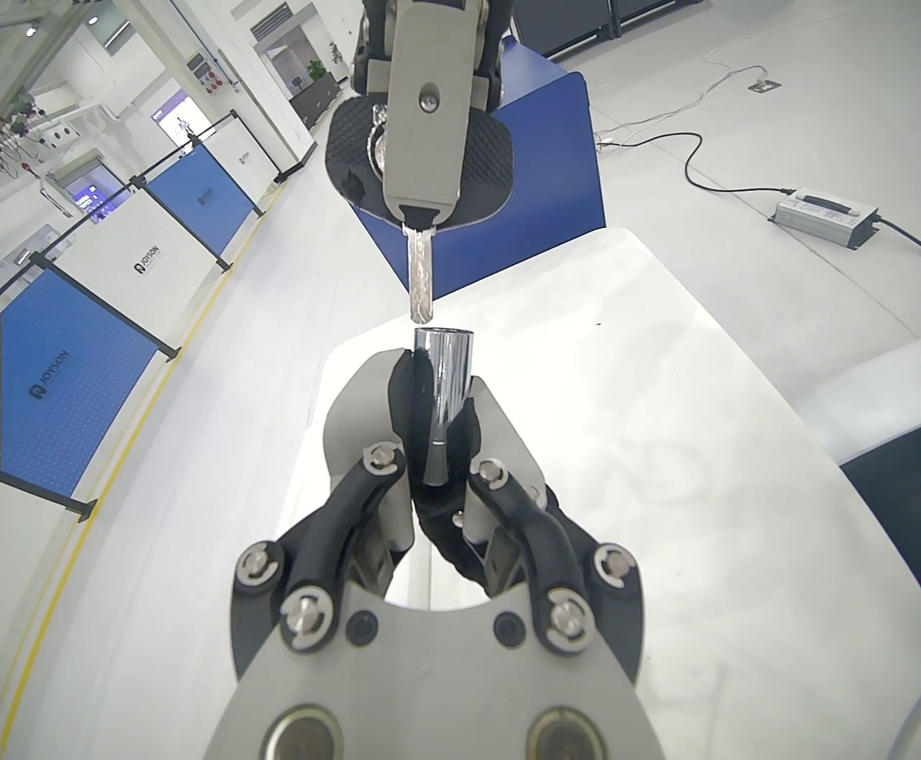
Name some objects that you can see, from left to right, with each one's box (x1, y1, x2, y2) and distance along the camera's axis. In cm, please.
1. white barrier panel: [56, 192, 217, 341], 303.4 cm
2. blue barrier panel: [148, 145, 253, 255], 392.1 cm
3. white barrier panel: [205, 119, 278, 202], 474.1 cm
4. blue barrier panel: [357, 41, 605, 298], 59.0 cm

